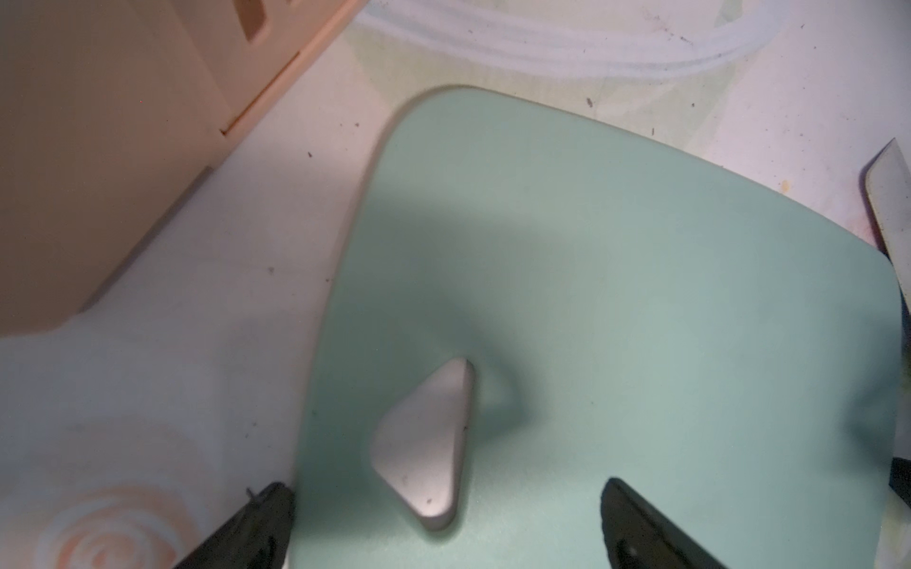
Moving forward 3 centimeters along where it's aimed, does the hand stay short of the mint-green plastic cutting board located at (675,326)? Yes or no?
Yes
To center the gripper's aim on the mint-green plastic cutting board, which vertical direction in the camera picture?
I'd say up.
The mint-green plastic cutting board — left of the gripper or not? Yes or no?
No
